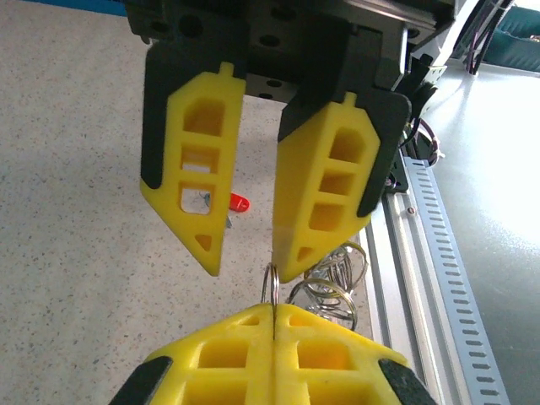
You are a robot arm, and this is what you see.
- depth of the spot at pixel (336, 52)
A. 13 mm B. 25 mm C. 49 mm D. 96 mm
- D
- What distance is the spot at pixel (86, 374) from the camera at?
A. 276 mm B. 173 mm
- A
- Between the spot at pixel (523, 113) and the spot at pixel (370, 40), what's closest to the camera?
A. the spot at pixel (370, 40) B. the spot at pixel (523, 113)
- A
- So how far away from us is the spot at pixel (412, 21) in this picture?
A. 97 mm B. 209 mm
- A
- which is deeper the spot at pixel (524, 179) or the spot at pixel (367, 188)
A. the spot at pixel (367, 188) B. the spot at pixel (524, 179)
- B
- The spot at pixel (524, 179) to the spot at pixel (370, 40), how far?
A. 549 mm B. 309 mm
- A
